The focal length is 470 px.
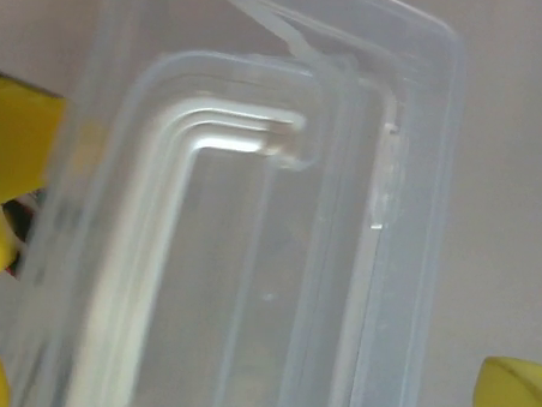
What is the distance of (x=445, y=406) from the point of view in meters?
0.264

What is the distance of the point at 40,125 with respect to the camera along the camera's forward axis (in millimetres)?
194

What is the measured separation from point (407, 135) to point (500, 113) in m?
0.056

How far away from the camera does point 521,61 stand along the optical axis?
0.307 metres

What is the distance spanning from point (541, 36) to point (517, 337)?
0.186 meters

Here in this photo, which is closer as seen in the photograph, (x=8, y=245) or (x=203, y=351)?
(x=8, y=245)

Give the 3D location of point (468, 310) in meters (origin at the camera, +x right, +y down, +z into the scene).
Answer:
(0.112, 0.061, 0.275)

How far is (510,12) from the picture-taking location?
1.051 ft

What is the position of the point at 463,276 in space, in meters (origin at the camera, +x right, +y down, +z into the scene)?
(0.111, 0.043, 0.281)

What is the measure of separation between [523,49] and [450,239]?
0.130 metres

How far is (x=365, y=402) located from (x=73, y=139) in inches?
8.43

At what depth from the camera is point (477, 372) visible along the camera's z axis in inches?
10.39

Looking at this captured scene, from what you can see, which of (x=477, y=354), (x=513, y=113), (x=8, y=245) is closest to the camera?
(x=8, y=245)

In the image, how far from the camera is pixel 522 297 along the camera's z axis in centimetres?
26.7

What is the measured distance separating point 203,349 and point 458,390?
151mm

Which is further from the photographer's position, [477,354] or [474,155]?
[474,155]

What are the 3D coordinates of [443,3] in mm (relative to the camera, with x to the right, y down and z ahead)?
(119, -140, 340)

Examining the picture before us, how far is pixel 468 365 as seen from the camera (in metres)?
0.266

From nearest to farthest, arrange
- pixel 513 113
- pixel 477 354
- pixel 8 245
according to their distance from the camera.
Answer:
pixel 8 245 → pixel 477 354 → pixel 513 113

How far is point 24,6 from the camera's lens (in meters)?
0.536

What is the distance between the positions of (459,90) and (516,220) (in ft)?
0.300

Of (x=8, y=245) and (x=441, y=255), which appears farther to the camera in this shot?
(x=441, y=255)

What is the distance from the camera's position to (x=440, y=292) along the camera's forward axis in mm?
283
